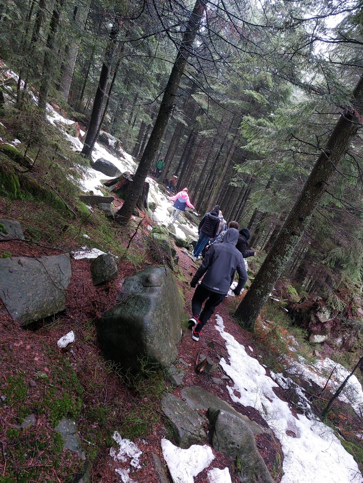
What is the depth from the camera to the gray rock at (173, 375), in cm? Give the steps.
Edge pixels: (173, 365), (174, 385)
True size parallel to the image plane ≈ 28.2 cm
Apparent size = √((174 − 173)² + (385 − 365)²) = 20 px
Focal length ≈ 230 px
Distance = focal length × true size / apparent size = 230 × 28.2 / 20 = 324.3 cm
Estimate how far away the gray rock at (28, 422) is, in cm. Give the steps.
Edge pixels: (20, 427), (36, 418)
True size parallel to the image plane ≈ 13.1 cm
Apparent size = √((36 − 20)² + (427 − 418)²) = 18 px
Distance = focal length × true size / apparent size = 230 × 13.1 / 18 = 167.4 cm
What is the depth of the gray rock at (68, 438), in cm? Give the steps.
Edge pixels: (64, 417), (84, 460)
True size parallel to the image plane ≈ 38.3 cm
Apparent size = √((84 − 64)² + (460 − 417)²) = 47 px
Distance = focal length × true size / apparent size = 230 × 38.3 / 47 = 187.4 cm
